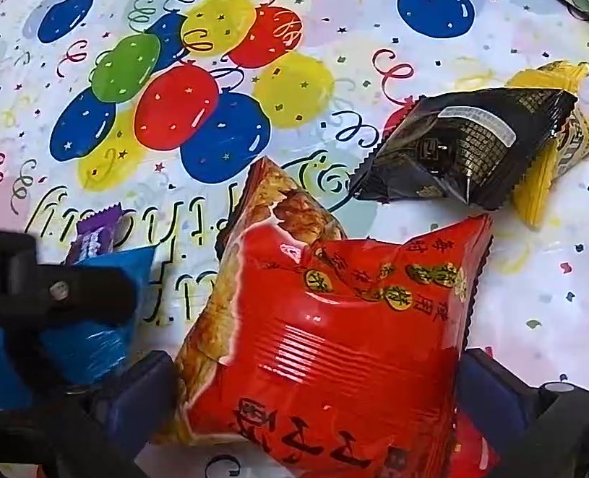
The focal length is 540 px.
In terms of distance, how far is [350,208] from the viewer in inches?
8.08

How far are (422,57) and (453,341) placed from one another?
0.15 meters

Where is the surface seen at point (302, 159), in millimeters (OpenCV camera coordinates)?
(3, -33, 222)

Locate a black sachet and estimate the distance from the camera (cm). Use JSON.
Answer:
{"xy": [460, 146], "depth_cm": 16.1}

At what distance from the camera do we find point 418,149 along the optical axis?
174mm

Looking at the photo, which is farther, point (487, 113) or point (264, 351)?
point (487, 113)

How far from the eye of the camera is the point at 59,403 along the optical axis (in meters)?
0.09

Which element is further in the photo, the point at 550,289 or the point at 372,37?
the point at 372,37

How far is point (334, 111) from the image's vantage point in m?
0.23

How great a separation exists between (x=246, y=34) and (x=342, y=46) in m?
0.05

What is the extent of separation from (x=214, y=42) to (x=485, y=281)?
0.19 meters

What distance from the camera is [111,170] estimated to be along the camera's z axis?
0.796ft

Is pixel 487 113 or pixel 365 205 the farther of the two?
pixel 365 205

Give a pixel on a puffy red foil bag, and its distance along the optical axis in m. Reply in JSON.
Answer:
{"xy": [345, 349], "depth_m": 0.128}

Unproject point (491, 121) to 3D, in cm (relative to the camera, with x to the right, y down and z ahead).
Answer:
(6.2, -3.7, 16.0)

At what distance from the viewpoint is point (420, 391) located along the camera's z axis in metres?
0.13

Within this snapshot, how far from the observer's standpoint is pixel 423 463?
12.8cm

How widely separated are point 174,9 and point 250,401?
0.25 m

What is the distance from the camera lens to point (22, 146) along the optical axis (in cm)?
26.9
